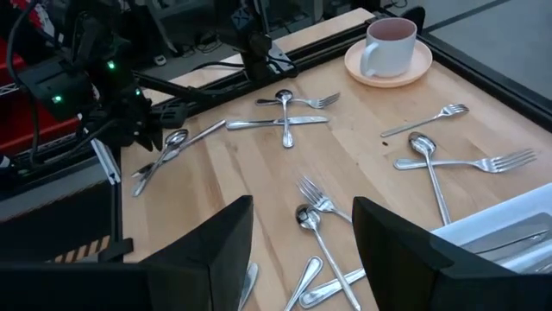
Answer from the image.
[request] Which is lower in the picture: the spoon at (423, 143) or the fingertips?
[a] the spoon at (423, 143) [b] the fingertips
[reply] b
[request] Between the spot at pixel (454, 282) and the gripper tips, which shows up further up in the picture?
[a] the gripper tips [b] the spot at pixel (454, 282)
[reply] a
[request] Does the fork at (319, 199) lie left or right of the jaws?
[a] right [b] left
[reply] a
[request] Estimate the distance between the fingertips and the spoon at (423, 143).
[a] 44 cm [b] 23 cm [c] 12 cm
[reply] a
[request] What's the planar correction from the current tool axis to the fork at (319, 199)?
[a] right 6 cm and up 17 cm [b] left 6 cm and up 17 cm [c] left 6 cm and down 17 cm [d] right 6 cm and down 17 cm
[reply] d
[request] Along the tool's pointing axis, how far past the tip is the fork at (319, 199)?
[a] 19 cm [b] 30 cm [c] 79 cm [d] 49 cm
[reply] b
